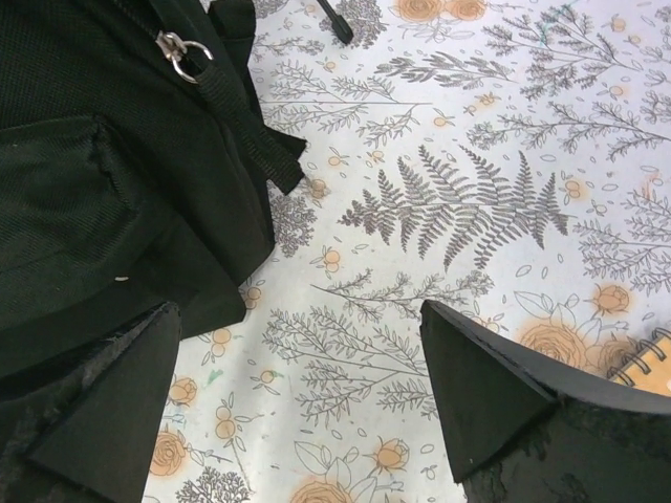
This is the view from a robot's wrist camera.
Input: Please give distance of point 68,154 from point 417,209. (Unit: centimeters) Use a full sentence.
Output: The distance from point 68,154 to point 417,209 is 24.0 cm.
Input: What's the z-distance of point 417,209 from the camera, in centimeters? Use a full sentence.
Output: Point 417,209 appears at a camera distance of 33.5 cm.
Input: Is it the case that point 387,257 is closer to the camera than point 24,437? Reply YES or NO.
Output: NO
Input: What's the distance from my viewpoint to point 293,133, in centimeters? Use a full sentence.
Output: The depth at point 293,133 is 36.6 cm.
